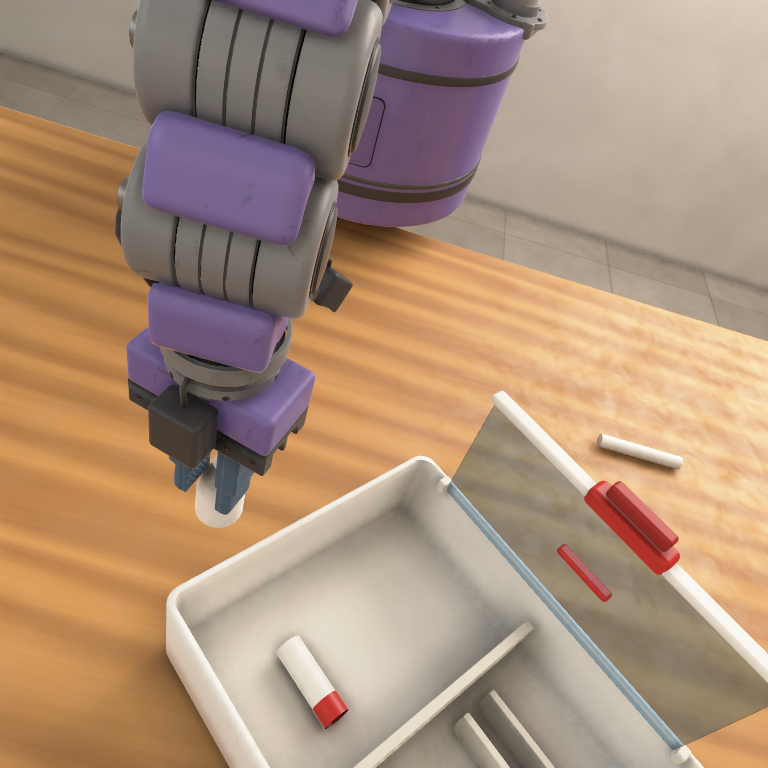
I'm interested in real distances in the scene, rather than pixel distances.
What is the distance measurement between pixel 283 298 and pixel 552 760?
46.3 centimetres

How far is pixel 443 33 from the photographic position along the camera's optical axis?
2.385ft

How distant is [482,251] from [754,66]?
103.0 centimetres

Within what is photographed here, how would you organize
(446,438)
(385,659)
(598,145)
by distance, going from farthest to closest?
(598,145) → (446,438) → (385,659)

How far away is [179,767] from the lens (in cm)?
48.2

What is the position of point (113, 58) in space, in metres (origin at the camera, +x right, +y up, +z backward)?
(-0.999, 1.202, -2.438)

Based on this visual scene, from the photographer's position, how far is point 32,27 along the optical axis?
2.40 m

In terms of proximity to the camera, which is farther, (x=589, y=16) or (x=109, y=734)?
(x=589, y=16)

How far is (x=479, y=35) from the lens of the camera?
74.9 centimetres

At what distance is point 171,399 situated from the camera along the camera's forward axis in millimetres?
354

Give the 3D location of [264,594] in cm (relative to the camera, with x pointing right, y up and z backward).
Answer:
(-10.4, -18.3, -57.3)

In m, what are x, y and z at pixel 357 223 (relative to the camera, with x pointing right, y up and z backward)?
(-0.040, 0.241, -0.993)

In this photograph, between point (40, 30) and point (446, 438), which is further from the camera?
point (40, 30)

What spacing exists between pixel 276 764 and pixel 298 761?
1.6 cm

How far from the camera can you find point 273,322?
0.30 meters

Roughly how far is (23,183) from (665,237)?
2362 mm

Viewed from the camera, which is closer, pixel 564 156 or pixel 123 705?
pixel 123 705

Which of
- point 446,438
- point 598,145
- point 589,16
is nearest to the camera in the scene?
point 446,438

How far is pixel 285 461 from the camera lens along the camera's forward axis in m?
0.68

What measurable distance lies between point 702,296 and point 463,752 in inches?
95.15

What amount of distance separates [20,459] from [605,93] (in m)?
2.24

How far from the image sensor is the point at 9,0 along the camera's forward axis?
7.706 feet

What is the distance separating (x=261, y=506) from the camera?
0.64 meters
